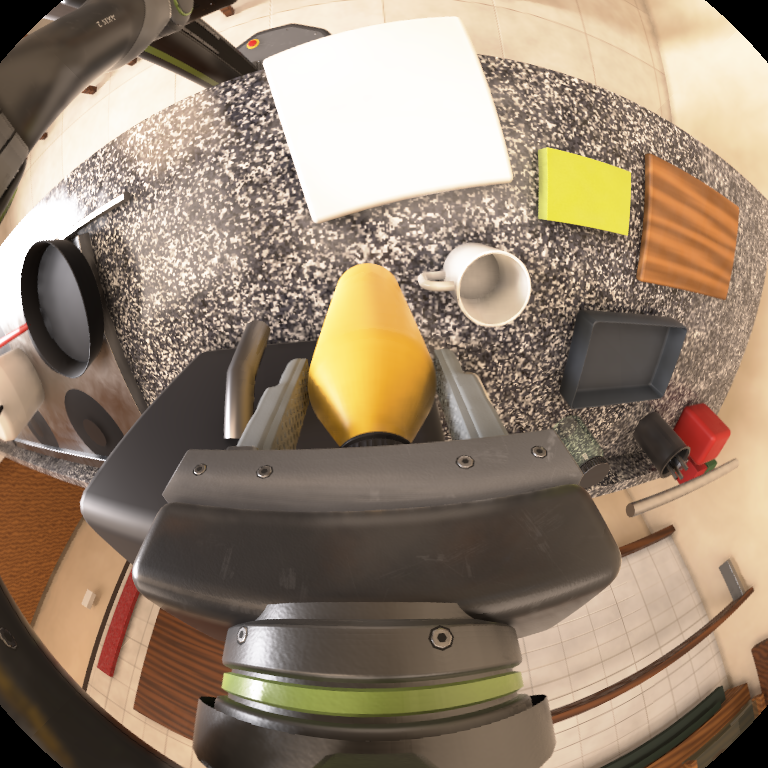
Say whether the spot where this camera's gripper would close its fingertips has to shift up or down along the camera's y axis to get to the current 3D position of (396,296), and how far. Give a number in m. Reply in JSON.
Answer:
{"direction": "up", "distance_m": 0.053}

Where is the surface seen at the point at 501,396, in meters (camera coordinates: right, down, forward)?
(0.199, 0.021, 0.484)

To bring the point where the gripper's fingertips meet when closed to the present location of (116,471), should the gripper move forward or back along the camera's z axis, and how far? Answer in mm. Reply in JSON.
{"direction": "forward", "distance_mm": 36}

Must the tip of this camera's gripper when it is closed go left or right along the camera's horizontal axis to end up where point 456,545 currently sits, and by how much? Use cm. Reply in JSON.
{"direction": "right", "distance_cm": 2.1}

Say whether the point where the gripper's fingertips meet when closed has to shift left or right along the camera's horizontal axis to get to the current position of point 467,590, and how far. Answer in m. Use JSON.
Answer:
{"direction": "right", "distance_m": 0.021}

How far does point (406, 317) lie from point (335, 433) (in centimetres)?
8.2

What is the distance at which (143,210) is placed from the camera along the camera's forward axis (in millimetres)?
302

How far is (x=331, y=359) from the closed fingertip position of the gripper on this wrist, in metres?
0.034

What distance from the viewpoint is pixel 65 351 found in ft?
1.268

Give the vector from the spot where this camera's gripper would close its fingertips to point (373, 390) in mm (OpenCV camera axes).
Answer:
(3, 10, -44)

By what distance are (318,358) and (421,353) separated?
0.160ft

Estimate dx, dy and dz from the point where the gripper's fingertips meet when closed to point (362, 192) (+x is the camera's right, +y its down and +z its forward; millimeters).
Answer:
(-18, -217, 142)

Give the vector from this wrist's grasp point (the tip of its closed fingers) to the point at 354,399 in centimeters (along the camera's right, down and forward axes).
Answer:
(-0.5, 1.4, -4.4)

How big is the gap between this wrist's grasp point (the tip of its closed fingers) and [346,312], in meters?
0.035

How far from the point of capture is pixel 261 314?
406 millimetres

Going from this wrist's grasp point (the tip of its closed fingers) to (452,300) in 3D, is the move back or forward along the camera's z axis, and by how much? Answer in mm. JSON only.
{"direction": "forward", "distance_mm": 234}

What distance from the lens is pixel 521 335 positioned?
423 mm

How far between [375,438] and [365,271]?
0.628ft

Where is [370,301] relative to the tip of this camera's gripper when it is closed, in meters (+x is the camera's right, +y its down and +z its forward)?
(-0.001, -0.041, 0.010)

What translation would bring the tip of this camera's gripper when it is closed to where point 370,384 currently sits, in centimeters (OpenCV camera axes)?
(0.1, 0.8, -4.2)
